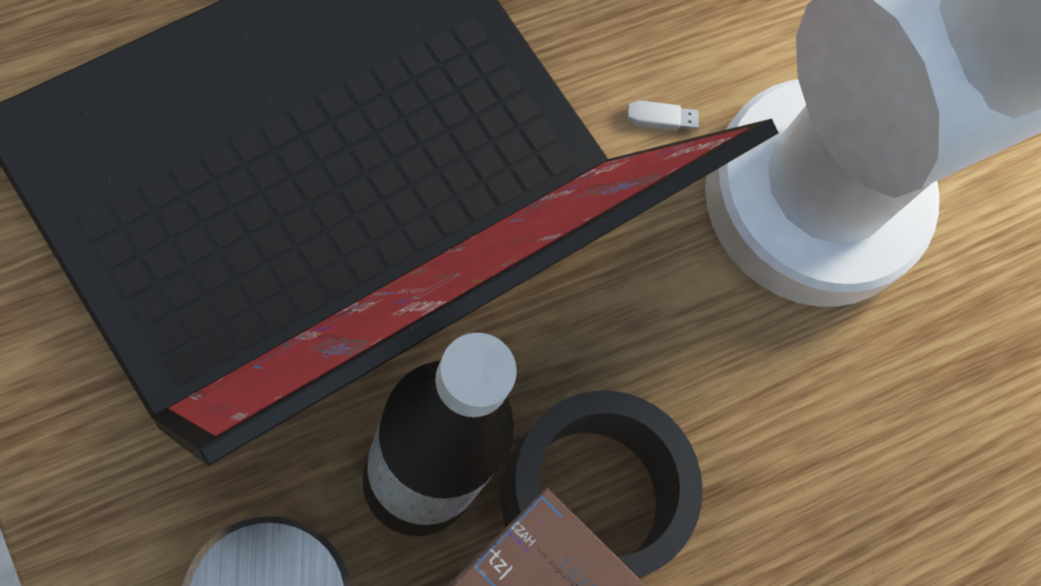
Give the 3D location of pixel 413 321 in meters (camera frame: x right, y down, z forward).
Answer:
(-0.046, 0.013, 0.593)

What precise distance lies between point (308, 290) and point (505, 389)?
25.5 cm

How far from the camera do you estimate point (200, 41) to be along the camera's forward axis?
0.80 meters

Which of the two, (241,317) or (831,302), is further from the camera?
(831,302)

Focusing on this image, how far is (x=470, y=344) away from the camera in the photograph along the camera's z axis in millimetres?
538

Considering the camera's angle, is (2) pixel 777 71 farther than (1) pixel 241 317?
Yes

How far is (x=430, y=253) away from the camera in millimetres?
782

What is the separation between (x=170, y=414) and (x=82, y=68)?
220 mm

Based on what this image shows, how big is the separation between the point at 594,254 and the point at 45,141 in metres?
0.32

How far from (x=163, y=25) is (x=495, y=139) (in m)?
0.21

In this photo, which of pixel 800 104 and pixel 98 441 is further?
pixel 800 104

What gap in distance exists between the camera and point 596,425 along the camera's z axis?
759mm

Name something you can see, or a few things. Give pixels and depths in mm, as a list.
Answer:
- laptop [313,194]: 780 mm

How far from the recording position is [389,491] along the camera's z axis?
666 mm

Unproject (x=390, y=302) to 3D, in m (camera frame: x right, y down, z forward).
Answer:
(-0.065, 0.005, 0.686)

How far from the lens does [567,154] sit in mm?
816

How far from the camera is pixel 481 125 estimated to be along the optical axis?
2.669 ft

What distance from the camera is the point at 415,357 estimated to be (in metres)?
0.77
